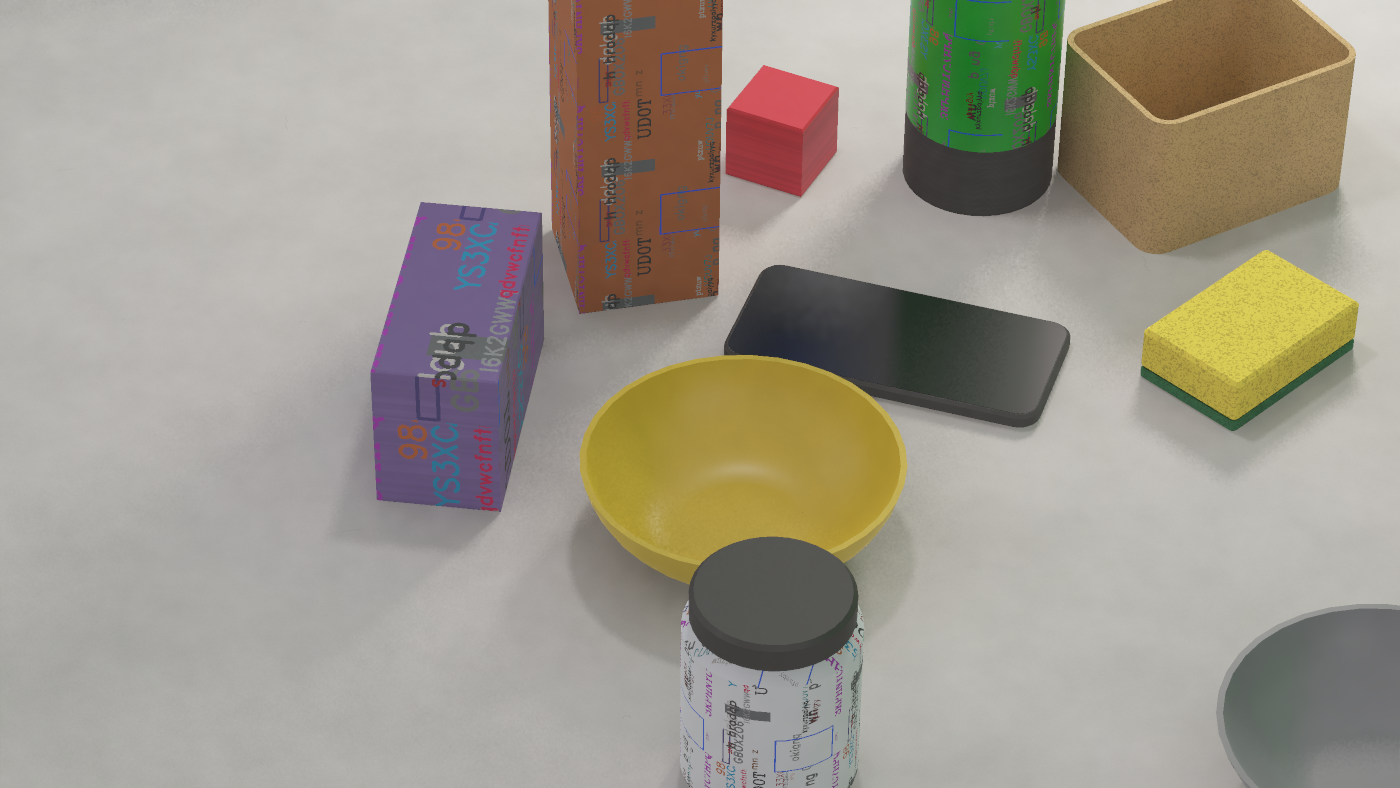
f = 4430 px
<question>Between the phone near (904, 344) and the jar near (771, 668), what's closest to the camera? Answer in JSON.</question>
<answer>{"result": "jar"}</answer>
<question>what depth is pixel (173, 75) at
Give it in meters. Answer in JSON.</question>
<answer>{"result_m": 2.31}</answer>
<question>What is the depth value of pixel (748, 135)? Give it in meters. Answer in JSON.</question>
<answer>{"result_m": 2.22}</answer>
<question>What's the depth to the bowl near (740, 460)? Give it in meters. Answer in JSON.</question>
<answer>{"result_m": 2.07}</answer>
